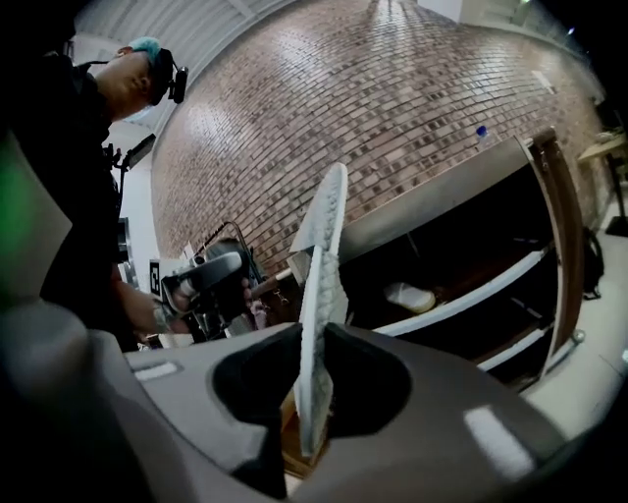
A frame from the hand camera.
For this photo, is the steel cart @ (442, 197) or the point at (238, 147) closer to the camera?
The steel cart @ (442, 197)
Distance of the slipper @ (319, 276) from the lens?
4.1 inches
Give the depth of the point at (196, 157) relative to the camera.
50.2 inches
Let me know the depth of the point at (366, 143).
28.0 inches
